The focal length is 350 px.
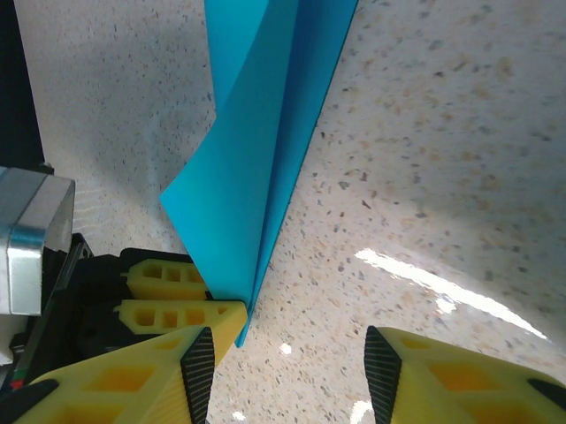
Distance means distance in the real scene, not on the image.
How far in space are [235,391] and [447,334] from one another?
171mm

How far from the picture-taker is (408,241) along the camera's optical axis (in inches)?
4.63

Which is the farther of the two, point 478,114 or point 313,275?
point 313,275

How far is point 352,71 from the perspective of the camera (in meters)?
0.119

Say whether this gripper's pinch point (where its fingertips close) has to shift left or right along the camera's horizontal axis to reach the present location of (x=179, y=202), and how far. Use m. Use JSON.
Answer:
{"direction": "left", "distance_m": 0.038}

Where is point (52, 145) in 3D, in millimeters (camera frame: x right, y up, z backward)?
(-348, 106, -515)

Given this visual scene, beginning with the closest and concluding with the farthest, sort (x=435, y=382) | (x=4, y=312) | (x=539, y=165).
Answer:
1. (x=435, y=382)
2. (x=539, y=165)
3. (x=4, y=312)

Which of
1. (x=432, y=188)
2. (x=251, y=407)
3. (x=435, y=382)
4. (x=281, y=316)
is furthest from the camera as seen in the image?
(x=251, y=407)

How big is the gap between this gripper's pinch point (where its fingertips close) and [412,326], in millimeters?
54

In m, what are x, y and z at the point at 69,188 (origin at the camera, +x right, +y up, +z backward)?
(-0.086, 0.011, -0.138)

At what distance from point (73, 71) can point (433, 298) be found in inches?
15.99

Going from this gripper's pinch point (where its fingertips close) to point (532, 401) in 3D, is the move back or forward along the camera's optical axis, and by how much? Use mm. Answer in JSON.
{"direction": "back", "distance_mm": 37}

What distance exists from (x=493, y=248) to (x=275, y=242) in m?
0.097

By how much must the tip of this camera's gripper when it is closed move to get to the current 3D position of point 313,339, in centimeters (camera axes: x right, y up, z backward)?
(1.3, -2.5, -7.2)

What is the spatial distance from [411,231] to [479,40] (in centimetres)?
5.8

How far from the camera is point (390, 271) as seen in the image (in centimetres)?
12.5

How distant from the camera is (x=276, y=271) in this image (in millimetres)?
175

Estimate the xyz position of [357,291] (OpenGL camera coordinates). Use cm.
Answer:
(2.9, -3.0, -13.8)

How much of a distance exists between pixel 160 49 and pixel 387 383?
0.727 ft

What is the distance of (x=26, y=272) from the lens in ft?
0.398

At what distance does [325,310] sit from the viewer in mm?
155

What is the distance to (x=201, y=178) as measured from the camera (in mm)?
116

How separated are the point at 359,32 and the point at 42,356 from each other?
6.66 inches

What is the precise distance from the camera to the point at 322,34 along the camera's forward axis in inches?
4.70

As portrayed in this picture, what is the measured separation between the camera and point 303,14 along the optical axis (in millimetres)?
119

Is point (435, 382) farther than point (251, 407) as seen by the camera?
No
